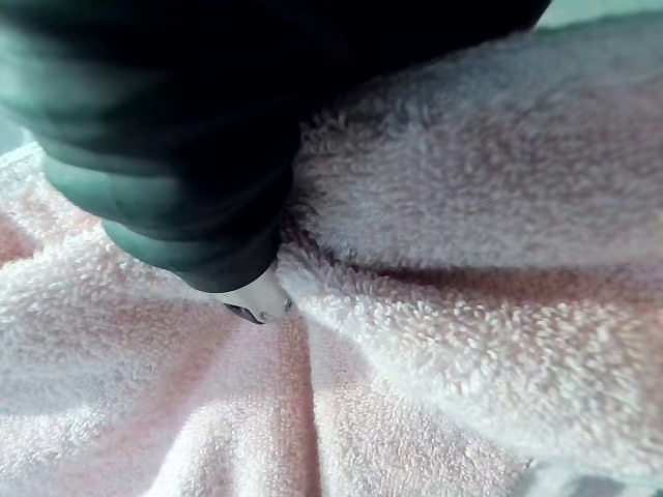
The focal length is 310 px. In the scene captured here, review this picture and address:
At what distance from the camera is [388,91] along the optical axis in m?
0.072

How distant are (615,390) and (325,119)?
10.0cm

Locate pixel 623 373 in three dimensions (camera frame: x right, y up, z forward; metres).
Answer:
(0.076, -0.029, 0.078)

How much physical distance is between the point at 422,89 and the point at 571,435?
0.099 metres

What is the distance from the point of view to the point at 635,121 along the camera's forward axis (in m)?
0.064

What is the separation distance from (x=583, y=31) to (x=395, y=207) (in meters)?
0.049

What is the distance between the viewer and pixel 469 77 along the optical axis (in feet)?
0.223

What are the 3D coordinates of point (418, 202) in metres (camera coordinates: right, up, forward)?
(0.024, 0.014, 0.078)

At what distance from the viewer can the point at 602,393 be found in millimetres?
79

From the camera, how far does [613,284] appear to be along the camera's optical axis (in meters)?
0.081

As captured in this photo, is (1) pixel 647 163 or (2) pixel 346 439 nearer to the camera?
(1) pixel 647 163

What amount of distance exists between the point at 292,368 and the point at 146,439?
0.173ft

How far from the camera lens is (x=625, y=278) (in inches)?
3.19

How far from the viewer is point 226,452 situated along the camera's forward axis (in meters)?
0.101

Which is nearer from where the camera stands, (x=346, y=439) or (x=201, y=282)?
(x=201, y=282)

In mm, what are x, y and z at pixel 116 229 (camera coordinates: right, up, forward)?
(-47, 7, 71)

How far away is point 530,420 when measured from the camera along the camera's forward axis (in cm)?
8.5

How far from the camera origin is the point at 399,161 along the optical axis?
0.247ft

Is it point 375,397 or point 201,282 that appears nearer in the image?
point 201,282
